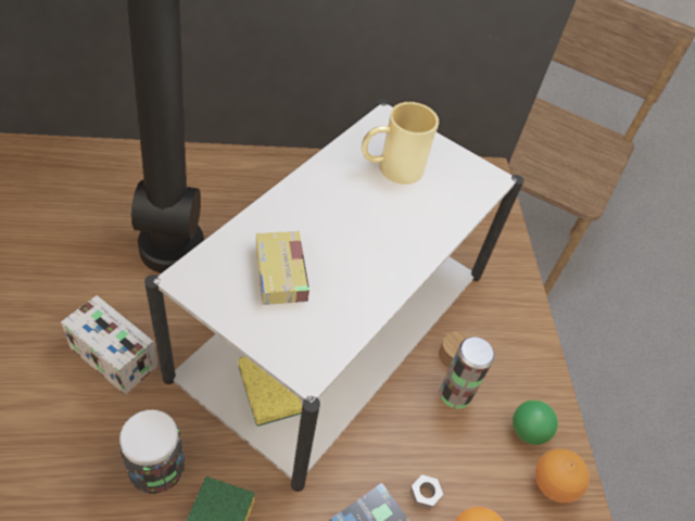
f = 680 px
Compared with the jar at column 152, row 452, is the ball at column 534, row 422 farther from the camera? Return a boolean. True
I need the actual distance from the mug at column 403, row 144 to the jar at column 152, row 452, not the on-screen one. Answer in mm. 526
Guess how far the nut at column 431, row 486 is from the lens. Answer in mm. 976
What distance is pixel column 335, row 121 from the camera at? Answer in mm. 1354
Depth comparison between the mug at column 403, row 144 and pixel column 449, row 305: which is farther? pixel column 449, row 305
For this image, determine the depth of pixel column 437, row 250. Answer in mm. 940
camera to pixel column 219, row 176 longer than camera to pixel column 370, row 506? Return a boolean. True
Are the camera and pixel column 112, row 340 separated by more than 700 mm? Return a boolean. True
